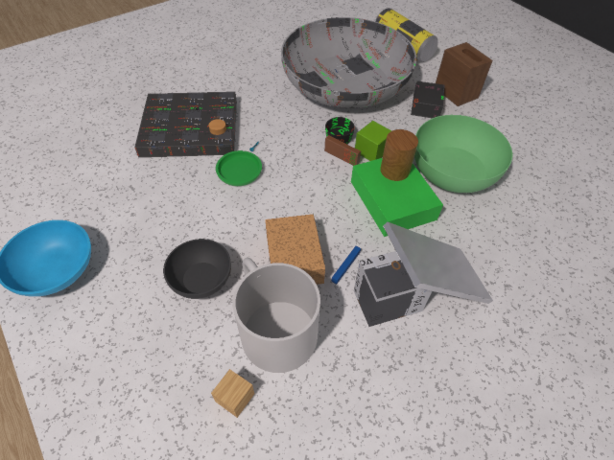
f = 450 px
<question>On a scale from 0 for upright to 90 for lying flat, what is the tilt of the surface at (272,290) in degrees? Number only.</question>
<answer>0</answer>
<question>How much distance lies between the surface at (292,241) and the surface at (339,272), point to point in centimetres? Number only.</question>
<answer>7</answer>
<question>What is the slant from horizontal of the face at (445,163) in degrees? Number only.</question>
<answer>0</answer>
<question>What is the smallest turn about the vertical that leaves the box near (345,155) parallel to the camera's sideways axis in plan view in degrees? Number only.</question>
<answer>36</answer>
